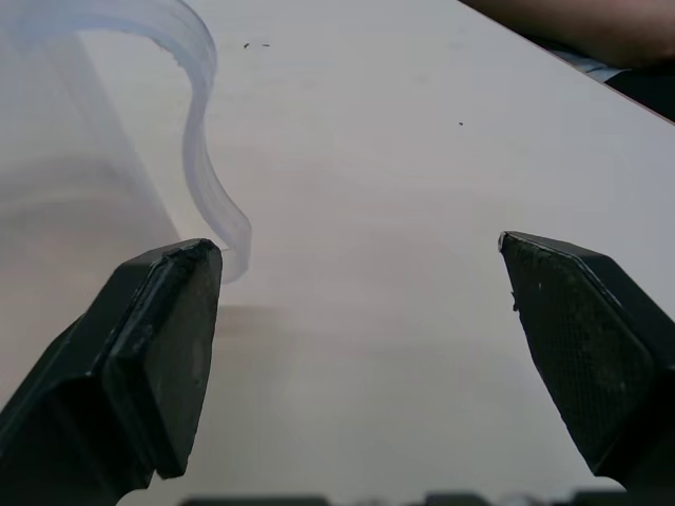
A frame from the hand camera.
1. If I'm looking through this camera, how far away is the point at column 642, row 464?
approximately 60 mm
2. From where this photo was taken, how far away is the point at column 644, row 308?
approximately 62 mm
3. Report the depth value at the point at column 577, row 351.
approximately 70 mm
4. Find the depth of the point at column 107, row 313.
approximately 61 mm
5. More than 50 mm between the camera and the point at column 559, row 253? Return a boolean.
true
6. More than 40 mm between the camera and the point at column 170, row 472? Return a boolean.
true
